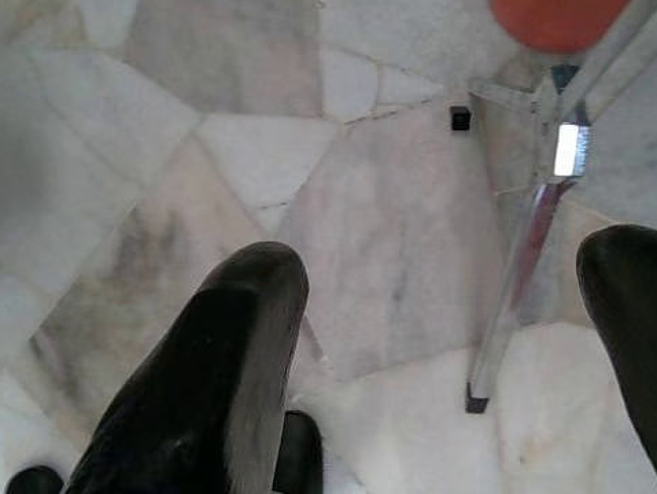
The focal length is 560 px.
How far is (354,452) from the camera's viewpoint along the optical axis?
649mm

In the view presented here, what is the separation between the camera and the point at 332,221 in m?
0.704

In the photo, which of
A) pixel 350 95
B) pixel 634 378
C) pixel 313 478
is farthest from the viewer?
pixel 350 95

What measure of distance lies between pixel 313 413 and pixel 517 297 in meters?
0.294

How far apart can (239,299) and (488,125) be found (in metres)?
0.687

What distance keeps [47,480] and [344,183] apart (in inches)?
19.62

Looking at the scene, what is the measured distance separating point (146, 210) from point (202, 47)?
238mm

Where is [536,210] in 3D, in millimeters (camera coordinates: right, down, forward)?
(161, -28, 420)

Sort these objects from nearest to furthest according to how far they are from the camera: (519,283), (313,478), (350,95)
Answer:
1. (519,283)
2. (313,478)
3. (350,95)

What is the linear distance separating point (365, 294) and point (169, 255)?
0.834ft

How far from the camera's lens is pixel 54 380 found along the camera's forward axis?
2.279 ft

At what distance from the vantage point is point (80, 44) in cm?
79.0

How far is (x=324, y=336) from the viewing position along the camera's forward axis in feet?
2.221

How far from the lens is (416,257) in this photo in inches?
26.96

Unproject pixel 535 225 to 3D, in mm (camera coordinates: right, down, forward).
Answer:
(166, -17, 436)

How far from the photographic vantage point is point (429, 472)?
0.640m

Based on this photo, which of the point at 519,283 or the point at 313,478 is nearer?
the point at 519,283

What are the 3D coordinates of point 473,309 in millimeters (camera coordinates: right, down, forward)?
(177, 76, 667)

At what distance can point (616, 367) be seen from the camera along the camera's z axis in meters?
0.090

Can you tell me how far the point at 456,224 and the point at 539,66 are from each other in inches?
9.41

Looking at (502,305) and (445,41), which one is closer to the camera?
(502,305)

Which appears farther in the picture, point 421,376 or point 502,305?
point 421,376

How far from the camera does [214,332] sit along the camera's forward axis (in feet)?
0.225
